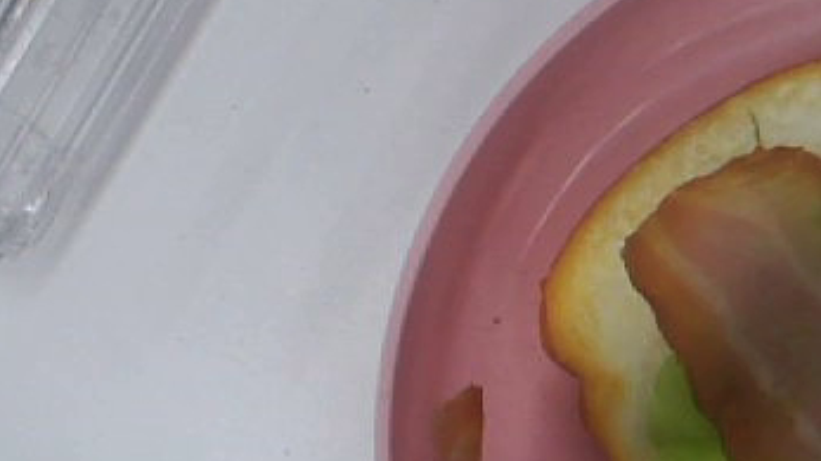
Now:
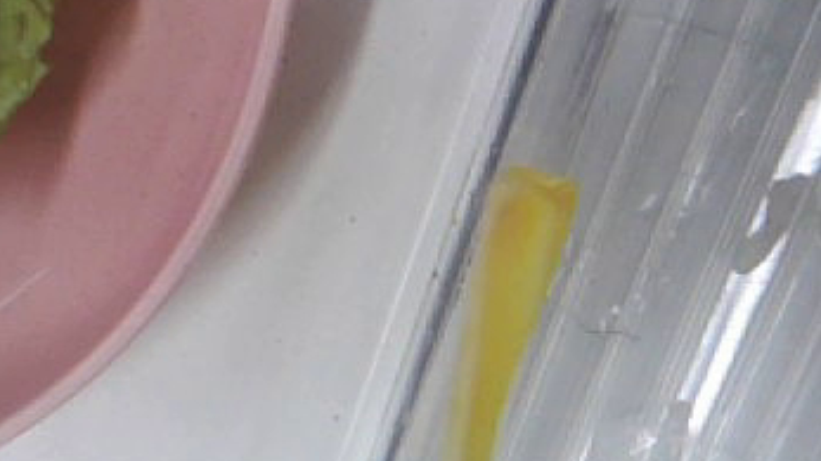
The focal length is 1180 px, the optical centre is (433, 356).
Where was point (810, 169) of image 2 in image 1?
out of view
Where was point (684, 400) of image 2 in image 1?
out of view
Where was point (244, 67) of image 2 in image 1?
out of view
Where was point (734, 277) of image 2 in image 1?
out of view
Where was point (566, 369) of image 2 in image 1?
out of view
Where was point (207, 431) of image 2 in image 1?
out of view
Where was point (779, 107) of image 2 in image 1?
out of view
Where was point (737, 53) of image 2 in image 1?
out of view
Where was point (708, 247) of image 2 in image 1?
out of view
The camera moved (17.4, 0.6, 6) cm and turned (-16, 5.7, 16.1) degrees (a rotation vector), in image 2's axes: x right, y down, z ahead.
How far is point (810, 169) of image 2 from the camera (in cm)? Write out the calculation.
In image 1: out of view, so can't triangulate
Estimated depth ≈ 19.8 cm
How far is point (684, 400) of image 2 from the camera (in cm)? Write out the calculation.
In image 1: out of view, so can't triangulate
Estimated depth ≈ 21.2 cm
